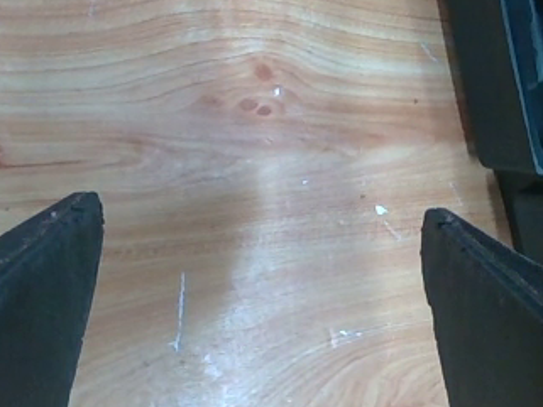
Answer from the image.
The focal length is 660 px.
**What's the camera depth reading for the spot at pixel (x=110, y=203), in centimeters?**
About 17.7 centimeters

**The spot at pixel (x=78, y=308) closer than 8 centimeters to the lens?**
No

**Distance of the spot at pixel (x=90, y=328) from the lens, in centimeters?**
About 17.7 centimeters

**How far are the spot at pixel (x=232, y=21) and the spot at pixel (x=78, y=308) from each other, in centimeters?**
About 9.5 centimeters

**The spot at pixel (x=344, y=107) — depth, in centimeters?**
About 20.5 centimeters

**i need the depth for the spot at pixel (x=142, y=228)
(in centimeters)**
About 18.1 centimeters

